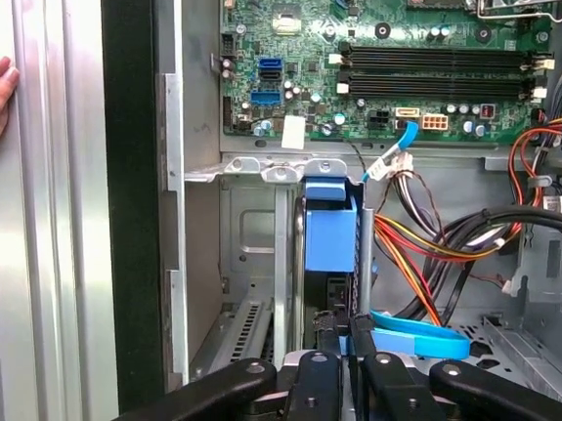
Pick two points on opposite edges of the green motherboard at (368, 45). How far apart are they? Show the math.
Actual size ≈ 24.3 cm
Endpoints: (220, 43), (548, 48)
Size in pixels = √((548 - 220)² + (48 - 43)²) = 328 px
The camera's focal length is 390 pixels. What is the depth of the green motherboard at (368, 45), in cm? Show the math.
Distance = focal length × actual size / size in pixels = 390 × 24.3 / 328 = 28.9 cm
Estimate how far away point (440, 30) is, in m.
0.285
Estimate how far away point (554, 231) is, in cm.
26.2
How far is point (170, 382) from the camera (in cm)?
15.8
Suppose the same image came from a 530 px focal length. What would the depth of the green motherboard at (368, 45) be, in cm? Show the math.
Distance = focal length × actual size / size in pixels = 530 × 24.3 / 328 = 39.3 cm
